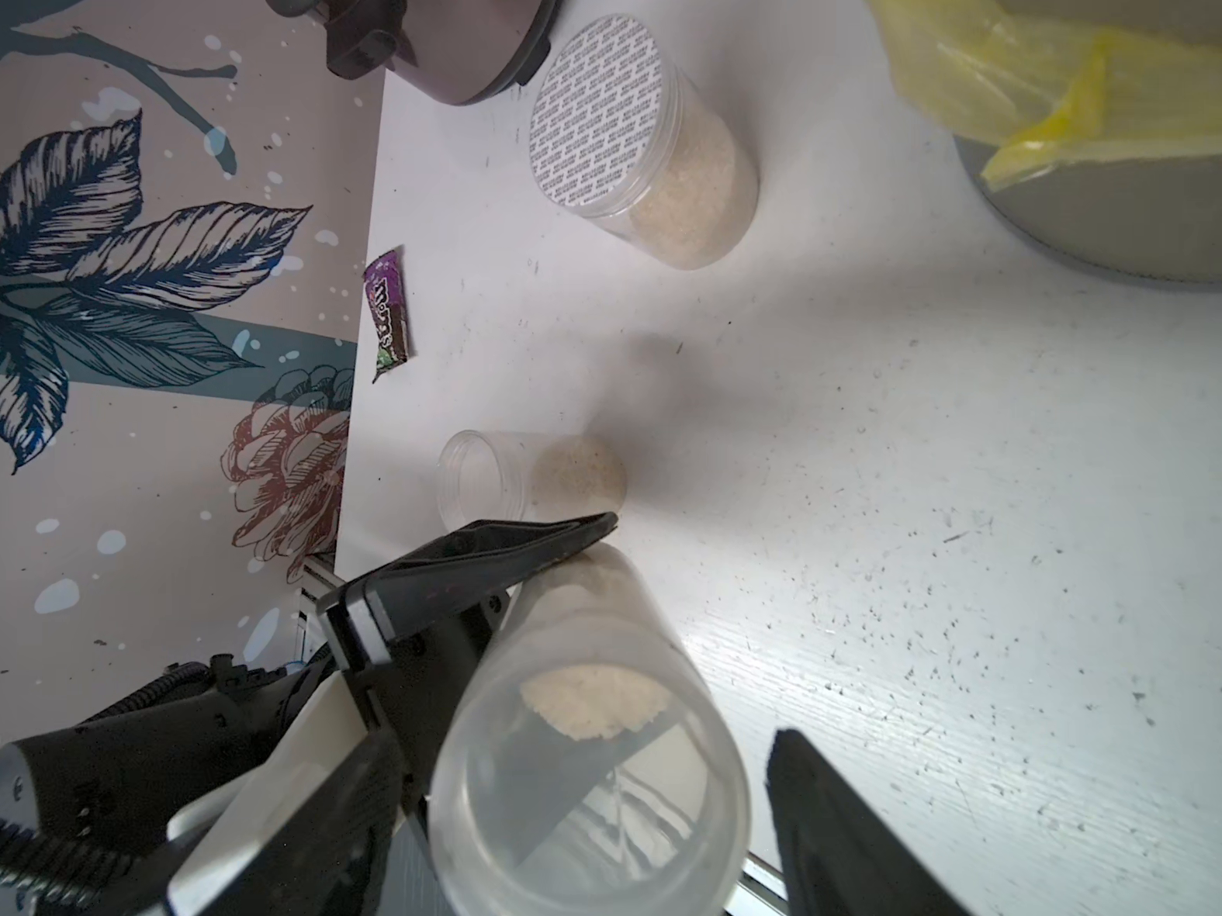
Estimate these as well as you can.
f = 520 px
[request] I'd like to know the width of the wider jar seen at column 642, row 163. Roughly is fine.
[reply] about 83 mm
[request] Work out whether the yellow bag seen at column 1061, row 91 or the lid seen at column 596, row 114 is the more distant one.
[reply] the lid
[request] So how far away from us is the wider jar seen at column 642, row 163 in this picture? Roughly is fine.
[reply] about 244 mm
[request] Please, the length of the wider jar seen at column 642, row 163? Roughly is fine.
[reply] about 139 mm
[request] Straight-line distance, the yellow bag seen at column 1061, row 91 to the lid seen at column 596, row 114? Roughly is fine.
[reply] about 193 mm
